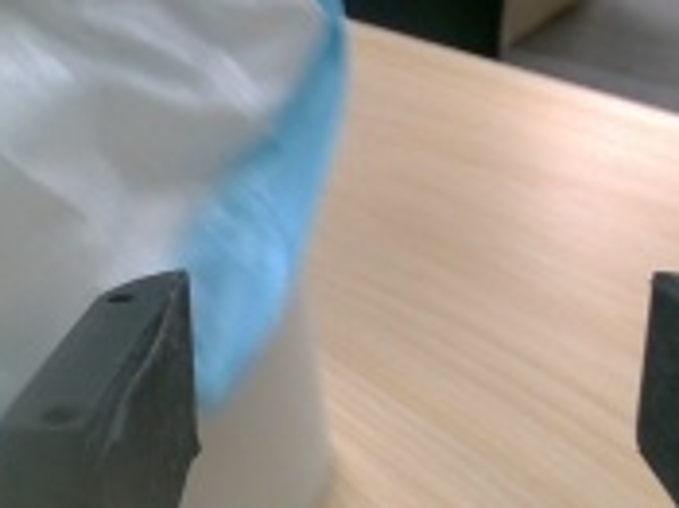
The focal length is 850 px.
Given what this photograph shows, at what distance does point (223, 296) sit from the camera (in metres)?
0.169

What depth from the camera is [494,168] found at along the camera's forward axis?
1.659 feet

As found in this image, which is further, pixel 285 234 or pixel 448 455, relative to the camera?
pixel 448 455

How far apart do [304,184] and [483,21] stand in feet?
5.000

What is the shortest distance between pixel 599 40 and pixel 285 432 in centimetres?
200.7

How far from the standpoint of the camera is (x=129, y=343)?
85mm

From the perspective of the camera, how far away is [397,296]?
1.394 feet

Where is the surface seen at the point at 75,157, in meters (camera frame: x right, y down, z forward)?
(-0.049, -0.018, 0.157)

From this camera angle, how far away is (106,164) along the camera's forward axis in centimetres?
16.2

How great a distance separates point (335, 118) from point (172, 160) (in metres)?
0.042

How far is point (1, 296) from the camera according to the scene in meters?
0.155

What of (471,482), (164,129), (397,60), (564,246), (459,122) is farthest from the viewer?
(397,60)

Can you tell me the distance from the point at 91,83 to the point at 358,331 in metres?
0.266

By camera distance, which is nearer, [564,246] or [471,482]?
[471,482]

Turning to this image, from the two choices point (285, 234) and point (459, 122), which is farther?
point (459, 122)

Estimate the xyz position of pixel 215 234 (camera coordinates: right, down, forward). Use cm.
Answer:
(-2.6, -0.4, 17.7)

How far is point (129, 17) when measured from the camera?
16.3cm

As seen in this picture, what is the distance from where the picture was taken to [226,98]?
0.592 feet

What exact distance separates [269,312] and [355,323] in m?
0.246

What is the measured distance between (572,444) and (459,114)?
0.909 ft

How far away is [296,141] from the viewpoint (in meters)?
0.191

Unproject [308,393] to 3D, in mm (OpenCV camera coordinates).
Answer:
(-11, 50, 301)

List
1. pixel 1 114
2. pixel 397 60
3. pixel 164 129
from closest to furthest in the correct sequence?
1. pixel 1 114
2. pixel 164 129
3. pixel 397 60
